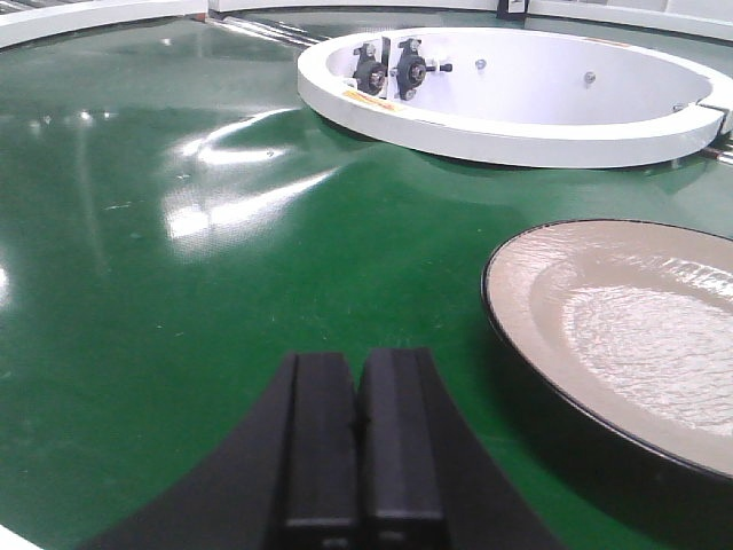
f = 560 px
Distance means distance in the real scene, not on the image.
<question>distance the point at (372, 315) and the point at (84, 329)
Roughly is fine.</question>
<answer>That's roughly 7 inches.</answer>
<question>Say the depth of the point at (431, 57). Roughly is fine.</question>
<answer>41 inches, roughly.</answer>
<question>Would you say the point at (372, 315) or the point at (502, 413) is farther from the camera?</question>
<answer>That's the point at (372, 315).</answer>
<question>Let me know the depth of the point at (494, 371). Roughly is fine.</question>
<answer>12 inches.</answer>
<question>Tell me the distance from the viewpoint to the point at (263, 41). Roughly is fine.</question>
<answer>The camera is 41 inches from the point at (263, 41).</answer>
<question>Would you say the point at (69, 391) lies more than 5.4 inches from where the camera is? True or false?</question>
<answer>true</answer>
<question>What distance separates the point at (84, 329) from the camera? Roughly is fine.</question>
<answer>About 13 inches from the camera.</answer>
